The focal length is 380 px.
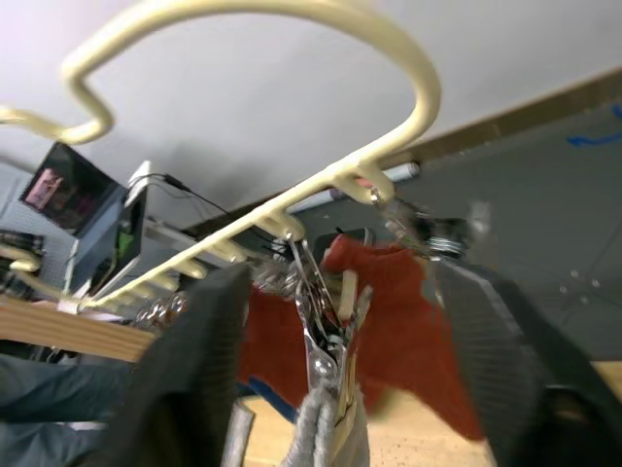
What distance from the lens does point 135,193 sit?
114.0cm

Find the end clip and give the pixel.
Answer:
(327,331)

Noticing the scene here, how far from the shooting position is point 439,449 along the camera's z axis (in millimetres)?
309

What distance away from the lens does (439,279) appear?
0.10 metres

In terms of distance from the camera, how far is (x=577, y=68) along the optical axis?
2.904 ft

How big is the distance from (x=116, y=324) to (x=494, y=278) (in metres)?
0.55

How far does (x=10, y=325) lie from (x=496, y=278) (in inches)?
21.37

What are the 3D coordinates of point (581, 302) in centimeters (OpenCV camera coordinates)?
(58.9, 15.5, 81.3)

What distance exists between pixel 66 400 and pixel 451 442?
97.2 cm

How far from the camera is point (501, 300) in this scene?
0.08 m

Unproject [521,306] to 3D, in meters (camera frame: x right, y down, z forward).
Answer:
(0.042, 0.015, 0.075)

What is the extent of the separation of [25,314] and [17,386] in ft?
1.98

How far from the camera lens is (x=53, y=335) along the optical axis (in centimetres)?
47.3

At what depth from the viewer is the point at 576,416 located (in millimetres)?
63

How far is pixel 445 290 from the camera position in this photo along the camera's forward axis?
0.09 meters
